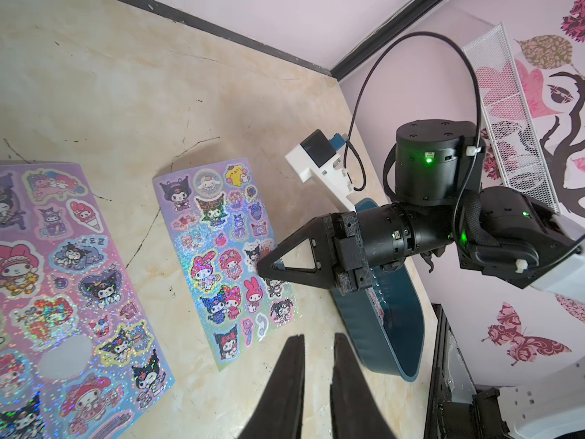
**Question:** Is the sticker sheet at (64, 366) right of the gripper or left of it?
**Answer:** Left.

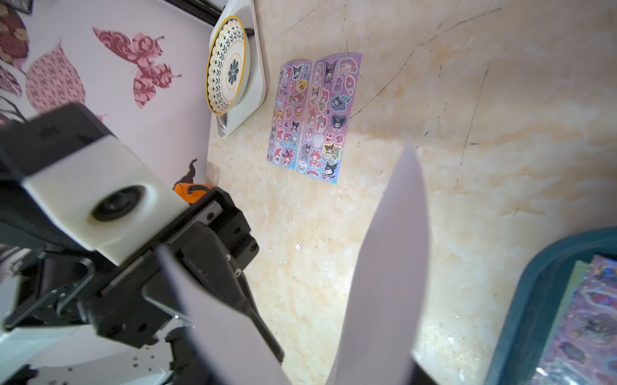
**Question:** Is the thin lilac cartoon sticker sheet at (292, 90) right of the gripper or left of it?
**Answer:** Left.

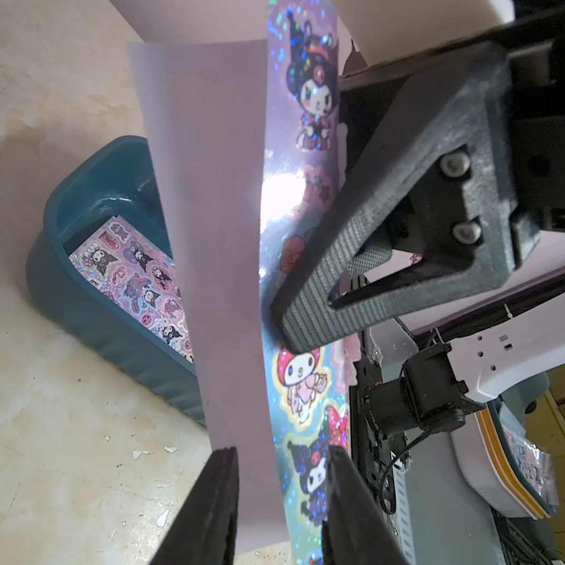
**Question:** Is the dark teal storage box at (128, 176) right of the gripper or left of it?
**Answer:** Left.

